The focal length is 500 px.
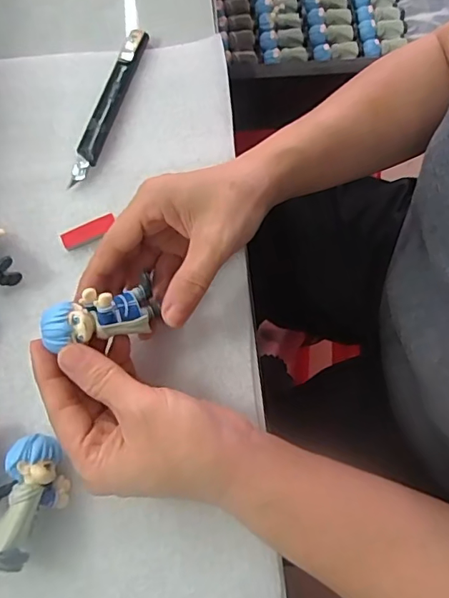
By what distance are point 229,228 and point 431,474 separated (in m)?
0.289

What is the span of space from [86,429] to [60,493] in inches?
2.13

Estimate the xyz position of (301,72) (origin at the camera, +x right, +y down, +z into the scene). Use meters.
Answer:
(0.091, -0.269, 0.563)

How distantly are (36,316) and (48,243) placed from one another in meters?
0.050

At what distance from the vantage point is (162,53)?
38.6 cm

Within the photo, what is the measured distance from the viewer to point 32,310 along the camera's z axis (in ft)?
1.122

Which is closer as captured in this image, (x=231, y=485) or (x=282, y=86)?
(x=231, y=485)

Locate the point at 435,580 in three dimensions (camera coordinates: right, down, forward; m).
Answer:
(0.104, 0.136, 0.258)

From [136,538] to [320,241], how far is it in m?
0.332

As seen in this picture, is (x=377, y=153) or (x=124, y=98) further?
(x=124, y=98)

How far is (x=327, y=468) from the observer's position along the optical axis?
285mm

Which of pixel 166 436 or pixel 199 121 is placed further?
pixel 199 121

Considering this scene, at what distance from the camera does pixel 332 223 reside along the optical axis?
1.748 ft

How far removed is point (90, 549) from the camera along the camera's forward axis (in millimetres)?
306

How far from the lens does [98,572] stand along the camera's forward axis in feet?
0.995

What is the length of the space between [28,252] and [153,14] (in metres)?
0.218

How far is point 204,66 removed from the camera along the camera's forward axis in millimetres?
379

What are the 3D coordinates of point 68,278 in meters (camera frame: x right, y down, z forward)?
(-0.102, -0.016, 0.346)

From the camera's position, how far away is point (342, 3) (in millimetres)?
618

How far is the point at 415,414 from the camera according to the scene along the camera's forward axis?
41.5 cm

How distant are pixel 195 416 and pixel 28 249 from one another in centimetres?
17.4

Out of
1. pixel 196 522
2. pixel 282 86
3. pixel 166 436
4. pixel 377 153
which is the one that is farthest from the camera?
pixel 282 86

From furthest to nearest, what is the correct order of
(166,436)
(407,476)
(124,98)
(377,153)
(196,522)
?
(407,476)
(124,98)
(377,153)
(196,522)
(166,436)
